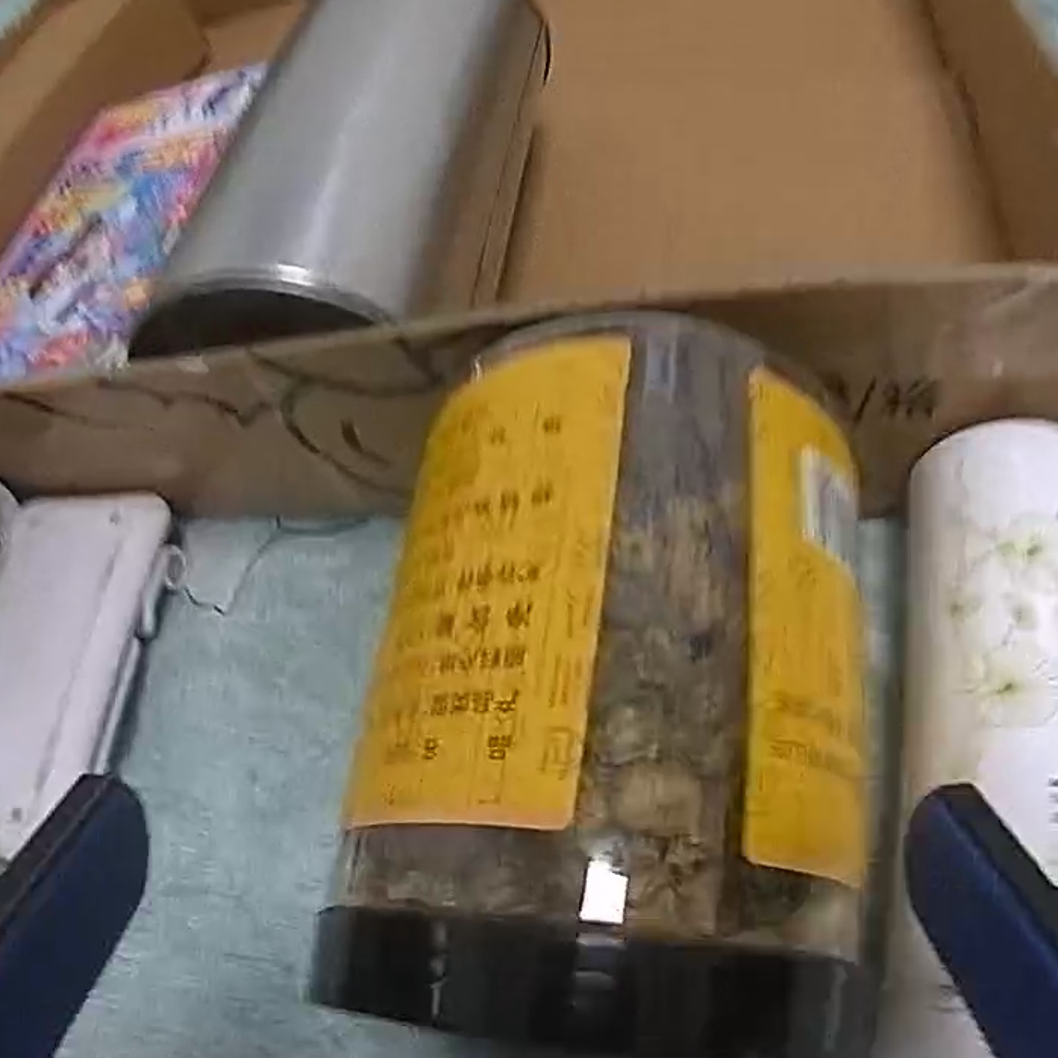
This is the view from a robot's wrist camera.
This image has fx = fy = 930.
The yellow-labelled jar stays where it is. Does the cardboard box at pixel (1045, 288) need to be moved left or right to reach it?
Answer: left
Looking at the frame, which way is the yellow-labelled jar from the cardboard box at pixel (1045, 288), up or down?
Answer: down
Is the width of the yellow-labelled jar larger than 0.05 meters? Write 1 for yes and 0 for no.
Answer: 1
